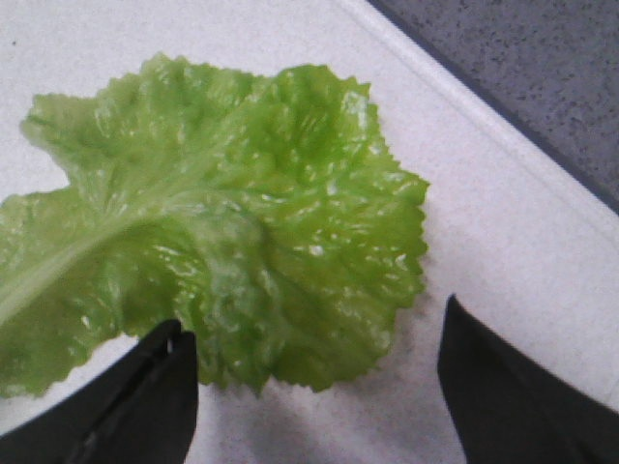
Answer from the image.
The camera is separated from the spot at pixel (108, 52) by 17.4 centimetres.
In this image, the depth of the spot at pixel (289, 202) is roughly 14.2 centimetres.
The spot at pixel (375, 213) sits 14.1 centimetres from the camera.
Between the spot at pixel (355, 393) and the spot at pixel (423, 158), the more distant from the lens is the spot at pixel (423, 158).
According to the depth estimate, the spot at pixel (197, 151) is 15.0 centimetres from the camera.
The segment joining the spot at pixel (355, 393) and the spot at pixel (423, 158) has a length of 8.6 centimetres.
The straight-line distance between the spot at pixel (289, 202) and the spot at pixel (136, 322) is 5.8 centimetres.
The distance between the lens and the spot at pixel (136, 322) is 14.3 centimetres.
